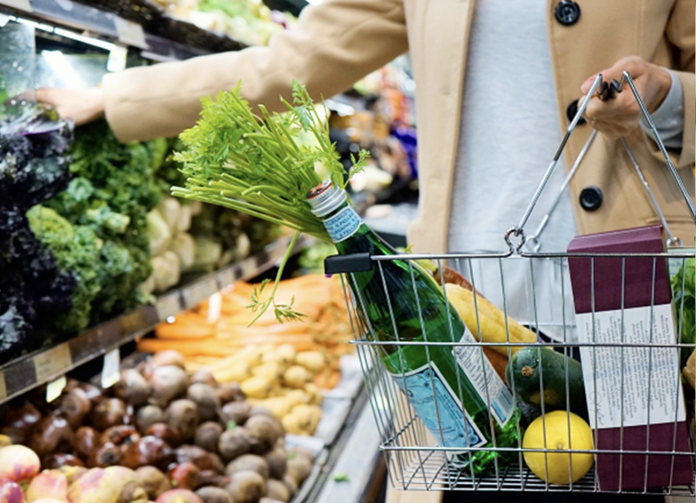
<question>How far back from the lens is the green glass bottle at <424, 366>? Give it in metres. Leave out the unit.</question>
<answer>0.985</answer>
<question>Please estimate how far the leafy green vegetable at <262, 165> lies from the green zucchini at <551, 378>. Give it in metres. Leave out the unit.</question>
<answer>0.319</answer>
<question>Which is nearer in depth, the point at <426, 328> or the point at <640, 217>?</question>
<answer>point at <426, 328></answer>
<question>How far into the scene is the lemon at <559, 446>, counting from the camera? Give it in metres. Leave out the unit.</question>
<answer>0.981</answer>
<question>Please report the distance between the lens and the green zucchini at <551, 378>. Give it in metres. Leave out the unit.</question>
<answer>1.007</answer>
<question>camera to the point at <450, 215> distance pls
Give it in metres. Leave out the unit.</question>
<answer>1.467</answer>
<question>how far away is the point at <507, 409> from the camera in this shot
Give it in metres. Leave out the unit.</question>
<answer>1.014</answer>
